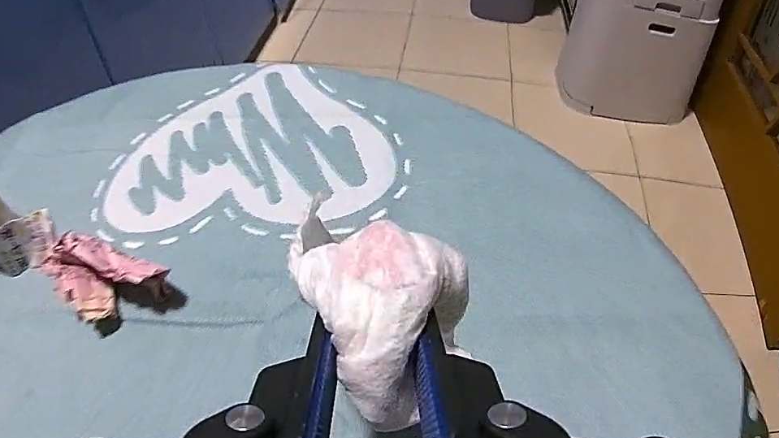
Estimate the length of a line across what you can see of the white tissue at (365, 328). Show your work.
Real size ≈ 3.7 cm
Endpoints: (344, 385), (404, 230)
Apparent size = sqrt((404 - 344)^2 + (385 - 230)^2) = 166 px
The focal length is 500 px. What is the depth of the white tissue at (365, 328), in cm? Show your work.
Depth = focal length * real size / apparent size = 500 * 3.7 / 166 = 11.1 cm
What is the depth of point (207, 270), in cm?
21.2
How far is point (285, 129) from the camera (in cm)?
26.8
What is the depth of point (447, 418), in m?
0.077
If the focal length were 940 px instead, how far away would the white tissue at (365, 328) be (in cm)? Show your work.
Depth = focal length * real size / apparent size = 940 * 3.7 / 166 = 21.0 cm
